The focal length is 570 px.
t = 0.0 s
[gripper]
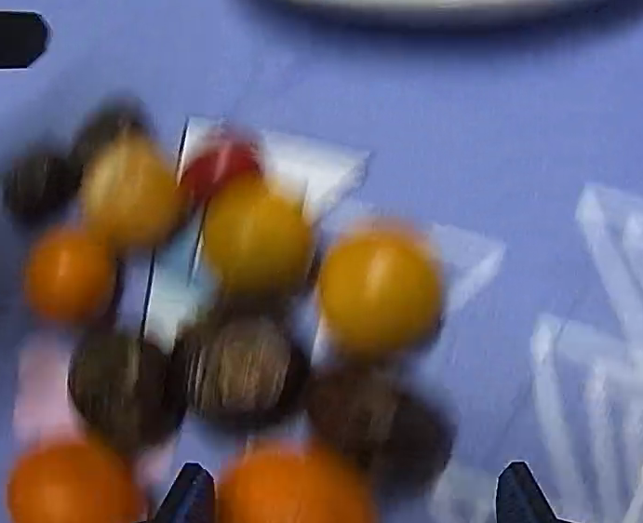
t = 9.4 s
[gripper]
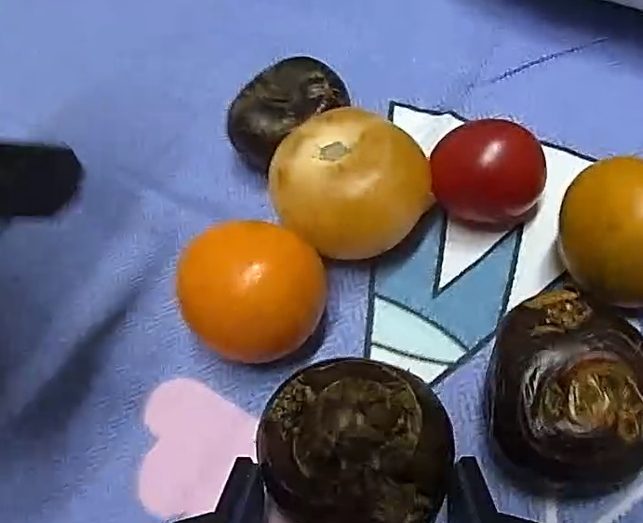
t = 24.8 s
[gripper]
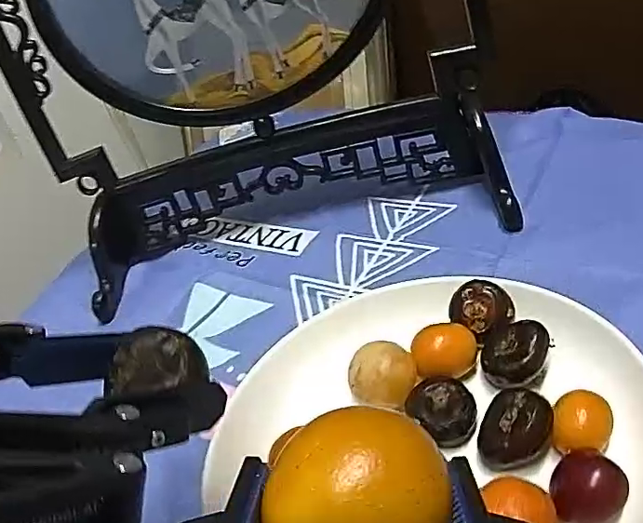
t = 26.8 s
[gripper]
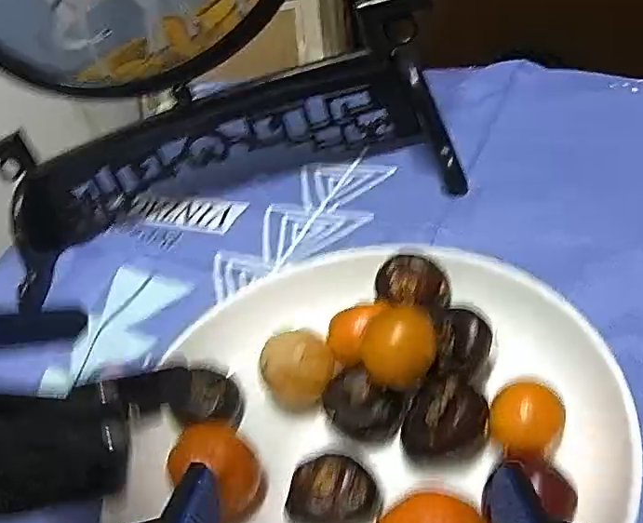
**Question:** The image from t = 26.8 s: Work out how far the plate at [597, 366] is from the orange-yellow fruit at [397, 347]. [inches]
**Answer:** Roughly 3.7 inches.

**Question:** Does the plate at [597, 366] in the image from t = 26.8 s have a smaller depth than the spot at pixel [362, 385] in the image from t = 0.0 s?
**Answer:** No.

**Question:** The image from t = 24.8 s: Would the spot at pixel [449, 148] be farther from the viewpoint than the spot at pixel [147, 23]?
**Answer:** Yes.

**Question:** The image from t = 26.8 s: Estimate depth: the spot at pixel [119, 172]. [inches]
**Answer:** Roughly 18.8 inches.

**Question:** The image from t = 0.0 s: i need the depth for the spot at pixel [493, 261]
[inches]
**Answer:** Roughly 7.0 inches.

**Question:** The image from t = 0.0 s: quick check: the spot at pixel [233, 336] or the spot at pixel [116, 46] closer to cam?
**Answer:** The spot at pixel [233, 336].

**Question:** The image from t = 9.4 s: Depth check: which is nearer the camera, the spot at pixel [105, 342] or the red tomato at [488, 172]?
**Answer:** The red tomato at [488, 172].

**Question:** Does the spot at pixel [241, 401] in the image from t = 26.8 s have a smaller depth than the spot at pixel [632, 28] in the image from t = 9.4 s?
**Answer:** No.

